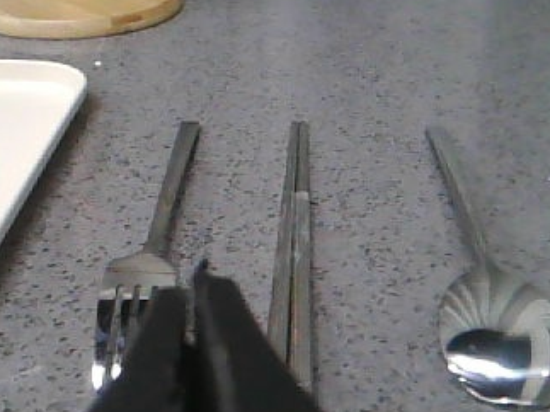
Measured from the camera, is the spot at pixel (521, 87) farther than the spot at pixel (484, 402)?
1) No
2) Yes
2)
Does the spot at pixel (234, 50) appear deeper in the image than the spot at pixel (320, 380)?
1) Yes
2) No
1)
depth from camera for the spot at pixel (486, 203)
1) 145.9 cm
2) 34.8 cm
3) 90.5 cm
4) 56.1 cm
2)
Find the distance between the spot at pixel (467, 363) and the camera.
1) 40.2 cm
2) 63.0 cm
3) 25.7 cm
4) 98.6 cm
3)
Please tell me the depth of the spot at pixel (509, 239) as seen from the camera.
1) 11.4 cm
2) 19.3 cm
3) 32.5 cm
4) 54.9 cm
3)
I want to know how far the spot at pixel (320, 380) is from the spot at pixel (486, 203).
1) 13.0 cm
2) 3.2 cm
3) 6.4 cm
1)
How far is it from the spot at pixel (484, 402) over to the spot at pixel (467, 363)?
1.3 cm
